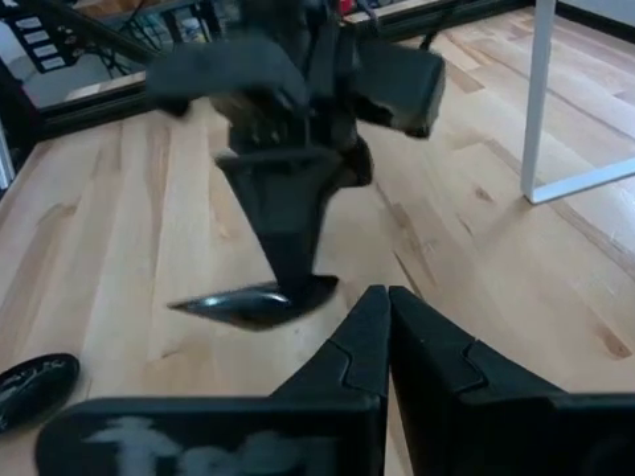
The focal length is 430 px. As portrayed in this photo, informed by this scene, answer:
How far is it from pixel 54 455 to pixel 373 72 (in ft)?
0.711

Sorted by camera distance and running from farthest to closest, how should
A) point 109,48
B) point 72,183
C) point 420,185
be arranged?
1. point 109,48
2. point 72,183
3. point 420,185

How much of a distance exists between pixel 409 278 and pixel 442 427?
221mm

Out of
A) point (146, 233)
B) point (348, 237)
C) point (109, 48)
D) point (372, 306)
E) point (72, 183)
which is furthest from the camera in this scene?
point (109, 48)

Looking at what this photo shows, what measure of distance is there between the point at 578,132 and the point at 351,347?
0.375 m

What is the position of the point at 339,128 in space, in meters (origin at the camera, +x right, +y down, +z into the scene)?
(0.012, -0.059, 0.233)

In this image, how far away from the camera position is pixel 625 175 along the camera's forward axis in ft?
0.991

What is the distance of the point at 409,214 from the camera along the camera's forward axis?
32.6 cm

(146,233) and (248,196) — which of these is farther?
(146,233)

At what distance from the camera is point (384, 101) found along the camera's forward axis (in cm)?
21.9

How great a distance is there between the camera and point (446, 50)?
54.2 centimetres

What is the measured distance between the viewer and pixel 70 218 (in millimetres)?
434

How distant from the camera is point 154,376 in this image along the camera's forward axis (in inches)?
10.67

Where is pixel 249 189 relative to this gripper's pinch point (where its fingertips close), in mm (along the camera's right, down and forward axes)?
(-55, -42, 118)

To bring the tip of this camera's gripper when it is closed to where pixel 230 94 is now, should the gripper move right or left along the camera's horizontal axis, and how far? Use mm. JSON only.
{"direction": "left", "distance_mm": 50}

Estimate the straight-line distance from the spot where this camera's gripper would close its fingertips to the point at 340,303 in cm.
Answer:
17.3

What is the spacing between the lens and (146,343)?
11.52 inches

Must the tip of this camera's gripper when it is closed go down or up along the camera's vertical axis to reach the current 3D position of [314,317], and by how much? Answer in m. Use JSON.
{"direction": "down", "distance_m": 0.033}

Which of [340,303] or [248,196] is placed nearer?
[248,196]

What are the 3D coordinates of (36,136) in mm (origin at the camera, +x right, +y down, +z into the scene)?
(-364, -132, 590)

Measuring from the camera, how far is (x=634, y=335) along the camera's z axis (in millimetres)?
214

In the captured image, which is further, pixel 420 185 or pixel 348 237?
pixel 420 185

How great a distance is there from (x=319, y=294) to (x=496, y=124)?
265mm

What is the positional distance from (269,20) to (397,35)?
0.444 m

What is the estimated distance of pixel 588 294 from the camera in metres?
0.239

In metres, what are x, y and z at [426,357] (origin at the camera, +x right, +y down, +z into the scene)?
(0.018, 0.019, 0.069)

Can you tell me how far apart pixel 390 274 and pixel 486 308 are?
0.066m
